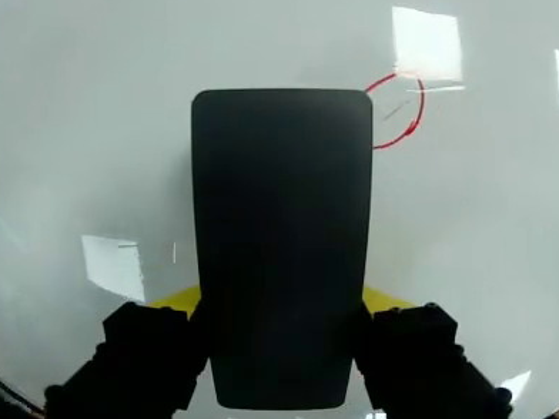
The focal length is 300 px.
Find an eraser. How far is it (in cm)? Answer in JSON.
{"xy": [283, 245], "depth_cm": 8.3}
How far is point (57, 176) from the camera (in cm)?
14.6
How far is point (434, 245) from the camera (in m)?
0.137
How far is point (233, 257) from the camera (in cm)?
8.3
